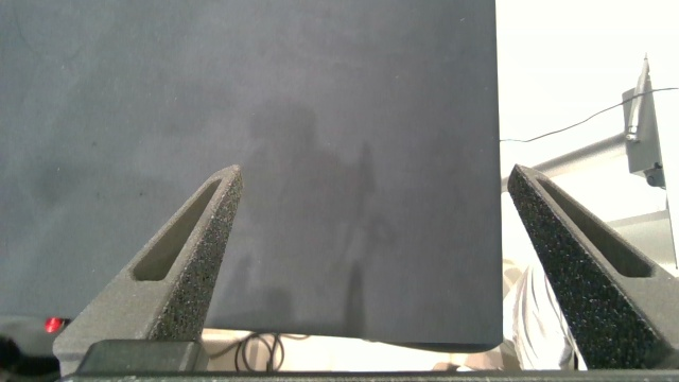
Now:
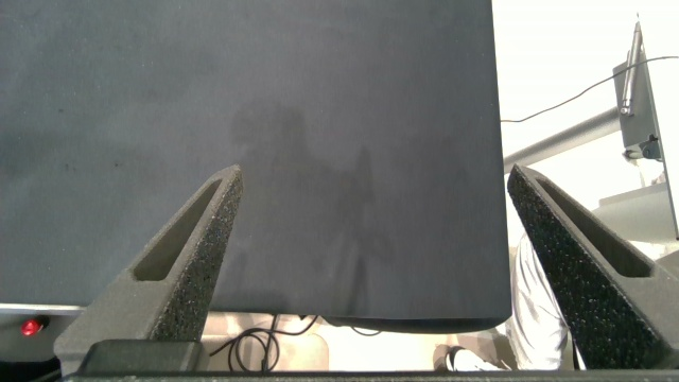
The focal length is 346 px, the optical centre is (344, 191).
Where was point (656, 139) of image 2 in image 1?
[660, 167]
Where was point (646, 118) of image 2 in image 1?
[652, 145]
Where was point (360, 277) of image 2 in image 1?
[359, 302]
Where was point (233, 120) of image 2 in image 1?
[247, 152]
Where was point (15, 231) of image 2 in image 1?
[52, 254]
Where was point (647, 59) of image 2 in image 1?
[653, 90]
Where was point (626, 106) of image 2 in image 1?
[632, 133]
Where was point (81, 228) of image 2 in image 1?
[108, 252]
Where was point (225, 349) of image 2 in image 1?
[232, 351]
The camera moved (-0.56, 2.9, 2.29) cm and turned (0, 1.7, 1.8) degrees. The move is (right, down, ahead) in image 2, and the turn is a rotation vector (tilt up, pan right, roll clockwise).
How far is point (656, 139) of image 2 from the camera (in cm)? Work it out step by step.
In image 1: (660, 167)
Lens distortion: small
Corrected for the turn = (660, 167) rotated by (0, -1.7, -1.8) degrees = (641, 158)
Parallax in y = 158 - 139 = 19 px
Pixels from centre = 158 - 191 = -33 px
Depth = (focal length * move down - pixels from centre * move ahead) / parallax = (346 * 2.9 - (-33) * 2.29) / 19 = (1003.4 - (-75.57)) / 19 = 1078.97 / 19 = 56.8 cm
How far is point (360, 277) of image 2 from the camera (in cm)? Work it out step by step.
In image 1: (359, 302)
Lens distortion: small
Corrected for the turn = (359, 302) rotated by (0, -1.7, -1.8) degrees = (352, 302)
Parallax in y = 302 - 277 = 25 px
Pixels from centre = 302 - 191 = 111 px
Depth = (focal length * move down - pixels from centre * move ahead) / parallax = (346 * 2.9 - 111 * 2.29) / 25 = (1003.4 - 254.19) / 25 = 749.21 / 25 = 30.0 cm
